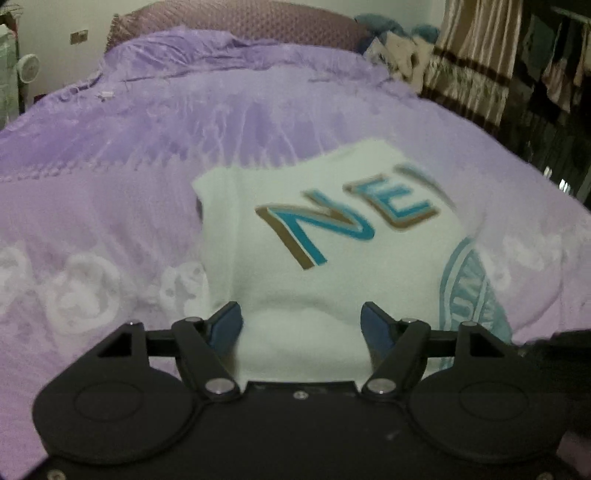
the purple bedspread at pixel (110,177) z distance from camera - 25 cm
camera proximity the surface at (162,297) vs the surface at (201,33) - The surface at (162,297)
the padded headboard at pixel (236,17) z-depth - 132 cm
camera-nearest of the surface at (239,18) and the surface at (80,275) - The surface at (80,275)
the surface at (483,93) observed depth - 124 cm
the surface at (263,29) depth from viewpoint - 139 cm
